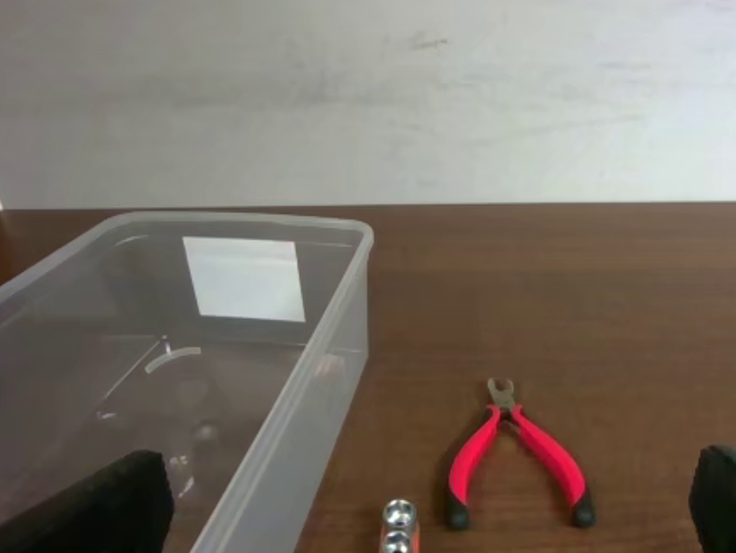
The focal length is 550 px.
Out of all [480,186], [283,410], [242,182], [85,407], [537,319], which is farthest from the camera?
[242,182]

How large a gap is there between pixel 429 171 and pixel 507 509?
1.341ft

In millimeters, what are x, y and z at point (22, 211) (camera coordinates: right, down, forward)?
(-408, -77, 710)

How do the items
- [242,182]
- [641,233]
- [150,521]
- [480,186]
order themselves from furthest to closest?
[242,182] → [480,186] → [641,233] → [150,521]

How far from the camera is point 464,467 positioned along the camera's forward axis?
28.8 cm

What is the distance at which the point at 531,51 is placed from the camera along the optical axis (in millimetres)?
530

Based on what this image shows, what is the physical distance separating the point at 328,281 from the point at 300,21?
1.009ft

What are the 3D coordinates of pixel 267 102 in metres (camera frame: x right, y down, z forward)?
(-0.104, -0.183, 0.600)

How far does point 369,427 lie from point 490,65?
15.19 inches

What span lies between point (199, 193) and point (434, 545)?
20.26 inches

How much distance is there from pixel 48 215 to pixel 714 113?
2.461ft

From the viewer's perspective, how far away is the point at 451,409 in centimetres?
34.1

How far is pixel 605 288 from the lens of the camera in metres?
0.443

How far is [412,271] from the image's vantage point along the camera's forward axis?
497 mm

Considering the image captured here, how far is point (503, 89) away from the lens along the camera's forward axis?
1.809 ft

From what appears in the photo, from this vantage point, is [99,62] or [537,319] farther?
[99,62]

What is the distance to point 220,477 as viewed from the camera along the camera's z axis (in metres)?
0.317

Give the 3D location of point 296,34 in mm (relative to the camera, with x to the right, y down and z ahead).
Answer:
(-69, -239, 561)

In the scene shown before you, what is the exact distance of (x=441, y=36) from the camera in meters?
0.538

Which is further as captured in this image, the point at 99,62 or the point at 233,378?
the point at 99,62

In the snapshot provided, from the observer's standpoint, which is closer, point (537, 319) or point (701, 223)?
point (537, 319)

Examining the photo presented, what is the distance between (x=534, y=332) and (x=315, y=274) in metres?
0.165

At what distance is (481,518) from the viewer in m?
0.273
